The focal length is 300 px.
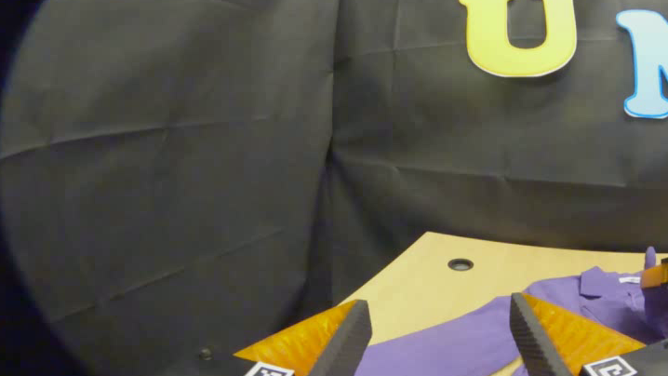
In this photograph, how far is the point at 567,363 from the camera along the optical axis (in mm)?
60

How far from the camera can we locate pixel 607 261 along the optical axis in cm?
44.0

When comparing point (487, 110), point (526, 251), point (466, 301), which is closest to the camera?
point (466, 301)

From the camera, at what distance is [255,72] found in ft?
2.79

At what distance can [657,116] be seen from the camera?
1.115ft

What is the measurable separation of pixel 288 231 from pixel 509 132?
772mm

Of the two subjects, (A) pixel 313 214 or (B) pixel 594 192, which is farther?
(A) pixel 313 214

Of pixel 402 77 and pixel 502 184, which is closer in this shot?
pixel 502 184

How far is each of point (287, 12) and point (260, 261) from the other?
3.057 feet

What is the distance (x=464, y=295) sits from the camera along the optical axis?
48.1 cm

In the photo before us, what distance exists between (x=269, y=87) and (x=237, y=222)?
0.48 metres

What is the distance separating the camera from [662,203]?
14.25 inches

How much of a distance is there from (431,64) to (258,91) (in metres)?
0.54

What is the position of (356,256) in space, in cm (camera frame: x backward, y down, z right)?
(-113.3, 30.0, 7.7)

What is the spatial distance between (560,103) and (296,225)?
0.91 metres

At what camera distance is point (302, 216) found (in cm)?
104.8

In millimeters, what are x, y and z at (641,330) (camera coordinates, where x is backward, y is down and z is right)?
(-209, 272, 411)

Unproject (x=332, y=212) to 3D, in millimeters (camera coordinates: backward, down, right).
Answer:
(-1160, 108, -8)

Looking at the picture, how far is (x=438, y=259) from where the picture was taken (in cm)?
63.1

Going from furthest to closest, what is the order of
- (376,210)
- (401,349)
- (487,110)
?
(376,210)
(487,110)
(401,349)

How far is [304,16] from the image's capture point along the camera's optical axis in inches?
36.25

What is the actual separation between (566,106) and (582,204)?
0.28 metres

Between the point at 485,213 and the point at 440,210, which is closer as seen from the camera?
the point at 485,213
